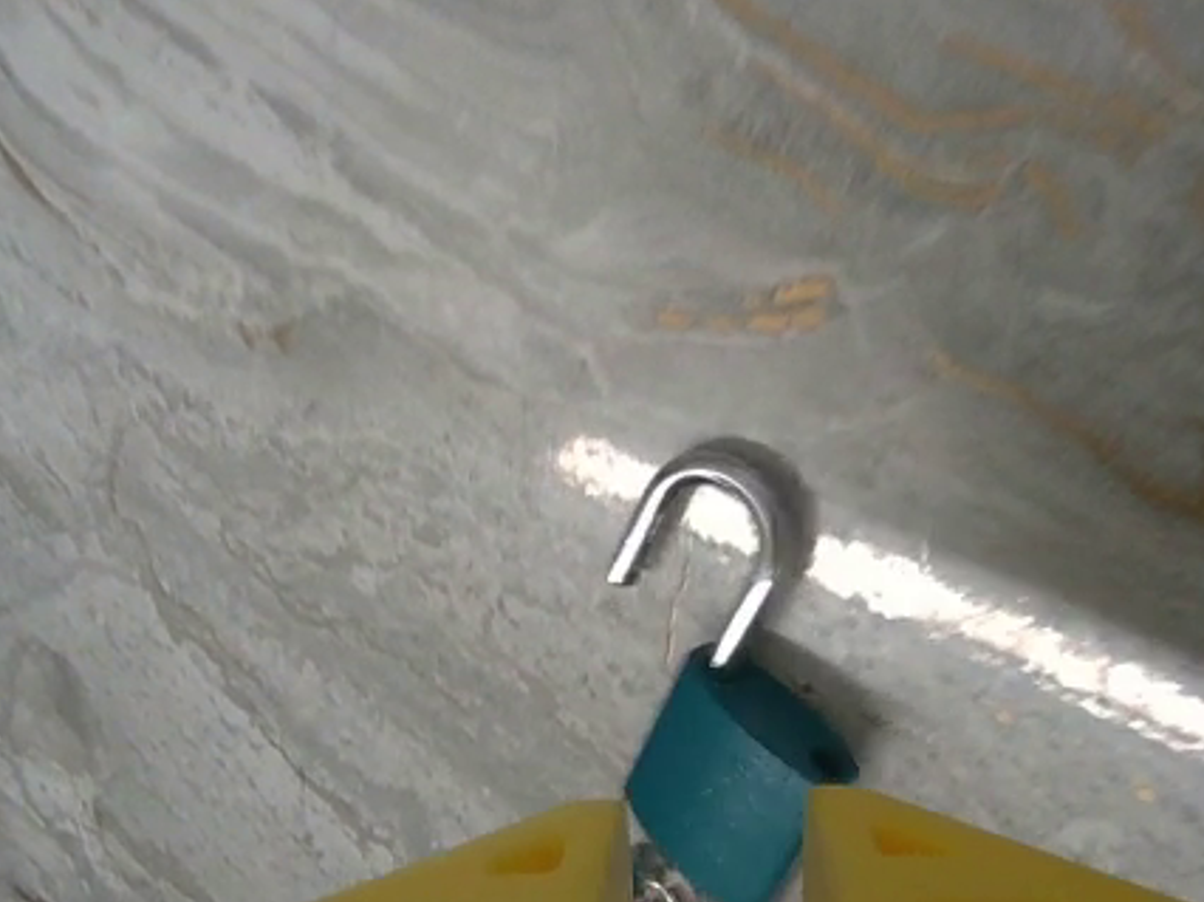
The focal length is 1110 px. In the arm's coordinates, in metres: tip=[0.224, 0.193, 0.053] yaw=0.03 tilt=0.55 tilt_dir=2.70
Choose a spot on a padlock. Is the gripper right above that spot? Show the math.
Padlock: at (736, 753)
Where the gripper would land: (885, 666)
Offset right in the picture ≈ -0.014 m
Offset up in the picture ≈ -0.009 m
Picture right, in the arm's axes = (cos(yaw), sin(yaw)) = (cos(0.03), sin(0.03)) = (1.000, 0.030)
Picture up, in the arm's axes = (-sin(yaw), cos(yaw)) = (-0.030, 1.000)
Move = offset right × picture right + offset up × picture up = -0.014 × (1.000, 0.030) + (-0.009) × (-0.030, 1.000) = (-0.014, -0.009) m
New position = tip + move = (0.224, 0.193) + (-0.014, -0.009) = (0.210, 0.184) m
Length of the move = √((-0.014)² + (-0.009)²) = 0.017 m
Lined up (within 0.02 m)? 0.017 < 0.02, so yes
